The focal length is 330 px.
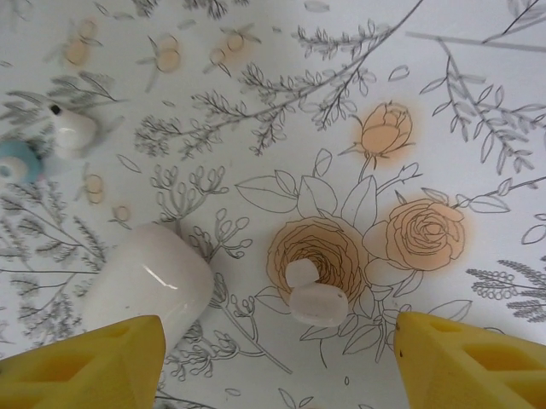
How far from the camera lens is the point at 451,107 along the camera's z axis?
0.112 meters

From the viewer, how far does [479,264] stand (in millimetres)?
114

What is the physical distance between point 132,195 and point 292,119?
7.9 centimetres

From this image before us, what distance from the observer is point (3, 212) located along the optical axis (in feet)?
0.559

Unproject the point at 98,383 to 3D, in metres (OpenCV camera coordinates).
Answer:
(-0.033, 0.034, 0.062)

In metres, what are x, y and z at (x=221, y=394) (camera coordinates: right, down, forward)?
(-0.024, 0.084, 0.146)

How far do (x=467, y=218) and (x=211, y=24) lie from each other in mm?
121

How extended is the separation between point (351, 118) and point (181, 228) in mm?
83

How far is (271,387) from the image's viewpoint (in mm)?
139

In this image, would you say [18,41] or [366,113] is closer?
[366,113]

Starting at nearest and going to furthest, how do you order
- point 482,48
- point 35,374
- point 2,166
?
1. point 35,374
2. point 482,48
3. point 2,166

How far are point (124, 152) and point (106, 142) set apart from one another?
0.011 meters

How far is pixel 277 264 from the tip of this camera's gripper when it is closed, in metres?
0.042

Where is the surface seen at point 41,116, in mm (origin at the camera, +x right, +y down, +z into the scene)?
(-113, -42, 158)

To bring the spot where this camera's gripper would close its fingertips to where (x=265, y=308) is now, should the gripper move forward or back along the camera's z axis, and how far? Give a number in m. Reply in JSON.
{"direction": "forward", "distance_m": 0.043}

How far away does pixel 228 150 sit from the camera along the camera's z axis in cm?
13.5

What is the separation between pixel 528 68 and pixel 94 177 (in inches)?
6.88

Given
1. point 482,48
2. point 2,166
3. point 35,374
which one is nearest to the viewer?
point 35,374

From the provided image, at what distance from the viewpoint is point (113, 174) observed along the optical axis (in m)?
0.151

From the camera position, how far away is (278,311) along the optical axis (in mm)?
135

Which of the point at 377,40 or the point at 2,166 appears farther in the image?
the point at 2,166

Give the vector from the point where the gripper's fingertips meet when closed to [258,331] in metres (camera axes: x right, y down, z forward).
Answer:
(-0.008, 0.017, 0.045)

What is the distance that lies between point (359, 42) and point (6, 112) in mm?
171

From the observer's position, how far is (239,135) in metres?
0.133

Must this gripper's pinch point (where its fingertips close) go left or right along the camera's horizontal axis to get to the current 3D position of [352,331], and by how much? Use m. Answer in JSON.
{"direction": "right", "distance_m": 0.029}

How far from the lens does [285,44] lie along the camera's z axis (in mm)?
125

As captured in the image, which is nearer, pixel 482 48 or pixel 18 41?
pixel 482 48
